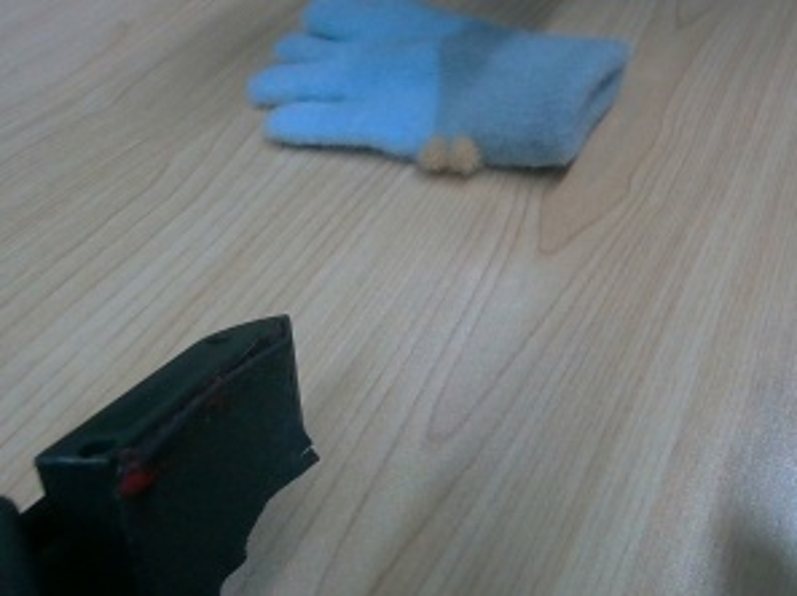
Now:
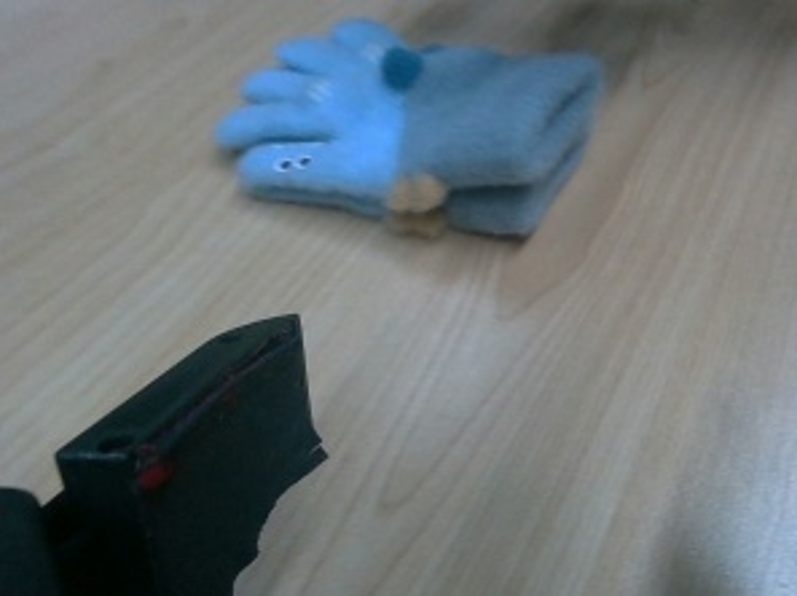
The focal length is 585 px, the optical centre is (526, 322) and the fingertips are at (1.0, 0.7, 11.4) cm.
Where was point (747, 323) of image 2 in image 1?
out of view
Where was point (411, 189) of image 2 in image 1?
[447, 150]
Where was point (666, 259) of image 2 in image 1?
[714, 190]
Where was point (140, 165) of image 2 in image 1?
[165, 117]
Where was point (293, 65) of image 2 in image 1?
[322, 32]
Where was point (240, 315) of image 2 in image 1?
[271, 258]
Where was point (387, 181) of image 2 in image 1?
[421, 139]
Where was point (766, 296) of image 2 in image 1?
out of view
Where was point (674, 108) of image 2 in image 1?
[712, 45]
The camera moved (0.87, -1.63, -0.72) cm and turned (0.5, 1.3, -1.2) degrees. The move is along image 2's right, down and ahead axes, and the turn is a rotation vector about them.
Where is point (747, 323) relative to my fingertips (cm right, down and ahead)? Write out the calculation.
Match in image 1: out of view, so can't triangulate
Depth by eye ≈ 16.1 cm
Right of the camera = (x - centre x) × depth / focal length = (747 - 526) × 16.1 / 585 = 6.1 cm
Down from the camera = (y - centre y) × depth / focal length = (323 - 322) × 16.1 / 585 = 0.0 cm
Offset = (right, down, depth) - fingertips = (6.1, 0.0, 16.1) - (1.0, 0.7, 11.4) = (5.1, -0.7, 4.7) cm
Between the fingers? no
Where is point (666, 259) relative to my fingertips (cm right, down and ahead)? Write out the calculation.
Match in image 1: (714, 190)
Lens distortion: small
Corrected for the turn = (714, 190) rotated by (-0.5, -1.3, 1.2) degrees = (702, 200)
Shift in y = 200 - 259 = -59 px
Pixels from centre = 200 - 322 = -122 px
Depth = (focal length × move down - pixels from centre × move ahead) / shift = (585 × (-1.63) - (-122) × (-0.72)) / (-59) = (-953.55 - 87.84) / (-59) = -1041.39 / (-59) = 17.7 cm
Right of the camera = (x - centre x) × depth / focal length = (666 - 526) × 17.7 / 585 = 4.2 cm
Down from the camera = (y - centre y) × depth / focal length = (259 - 322) × 17.7 / 585 = -1.9 cm
Offset = (right, down, depth) - fingertips = (4.2, -1.9, 17.7) - (1.0, 0.7, 11.4) = (3.2, -2.6, 6.3) cm
Between the fingers? no
